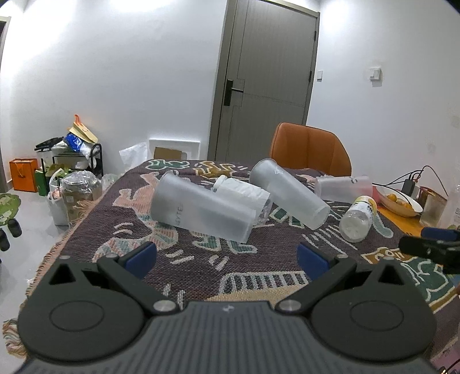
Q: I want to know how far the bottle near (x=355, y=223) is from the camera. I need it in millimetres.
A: The depth is 333 millimetres.
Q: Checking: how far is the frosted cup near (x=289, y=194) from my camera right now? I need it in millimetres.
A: Maybe 396 millimetres.
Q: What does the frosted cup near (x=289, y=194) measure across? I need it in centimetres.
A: About 6.4 centimetres.
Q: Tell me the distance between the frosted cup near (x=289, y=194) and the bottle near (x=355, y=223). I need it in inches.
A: Best guess: 5.5 inches.
